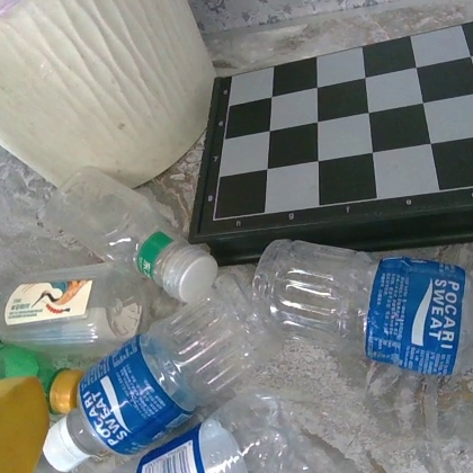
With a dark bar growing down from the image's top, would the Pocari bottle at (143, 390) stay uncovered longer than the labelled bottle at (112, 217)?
Yes.
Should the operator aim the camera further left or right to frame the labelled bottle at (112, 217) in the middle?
Left.
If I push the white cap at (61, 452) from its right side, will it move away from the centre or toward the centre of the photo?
Away from the centre.
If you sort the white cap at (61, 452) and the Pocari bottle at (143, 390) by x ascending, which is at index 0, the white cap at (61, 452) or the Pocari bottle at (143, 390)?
The white cap.
